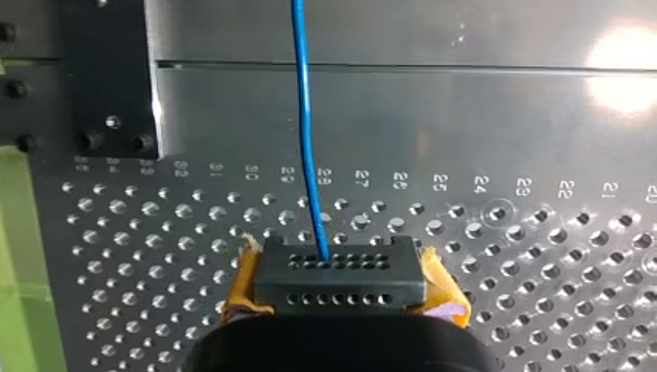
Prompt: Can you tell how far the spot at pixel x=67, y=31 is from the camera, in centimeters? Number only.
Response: 24.0

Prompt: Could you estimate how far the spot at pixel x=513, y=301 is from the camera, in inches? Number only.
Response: 9.9

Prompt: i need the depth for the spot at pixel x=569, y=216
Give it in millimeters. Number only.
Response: 233

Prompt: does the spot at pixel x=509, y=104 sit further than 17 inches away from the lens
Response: No

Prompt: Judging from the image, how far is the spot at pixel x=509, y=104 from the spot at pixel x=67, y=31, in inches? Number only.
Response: 8.8

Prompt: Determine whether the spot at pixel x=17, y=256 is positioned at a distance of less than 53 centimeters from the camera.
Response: Yes

